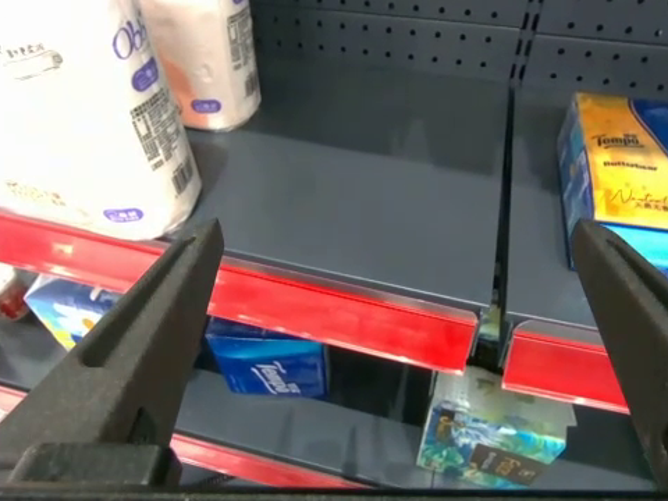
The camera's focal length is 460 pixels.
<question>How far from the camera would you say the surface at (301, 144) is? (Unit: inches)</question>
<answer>The camera is 15.6 inches from the surface at (301, 144).</answer>
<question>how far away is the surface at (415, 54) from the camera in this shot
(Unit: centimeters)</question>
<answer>Its depth is about 47.7 centimeters.</answer>
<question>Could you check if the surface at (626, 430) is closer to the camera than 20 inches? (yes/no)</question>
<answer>No</answer>
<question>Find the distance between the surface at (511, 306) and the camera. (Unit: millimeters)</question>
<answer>Close to 273 millimeters.</answer>
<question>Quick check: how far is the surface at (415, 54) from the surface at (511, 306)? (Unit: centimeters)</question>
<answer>approx 31.8 centimeters</answer>
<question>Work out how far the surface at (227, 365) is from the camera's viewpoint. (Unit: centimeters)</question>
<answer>About 63.8 centimeters from the camera.</answer>
